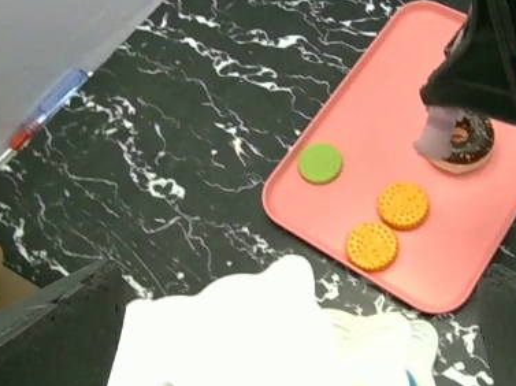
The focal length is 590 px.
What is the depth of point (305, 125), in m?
0.625
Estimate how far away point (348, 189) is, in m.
0.583
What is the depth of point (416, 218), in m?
0.550
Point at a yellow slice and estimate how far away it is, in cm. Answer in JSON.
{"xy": [401, 204], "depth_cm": 55.8}
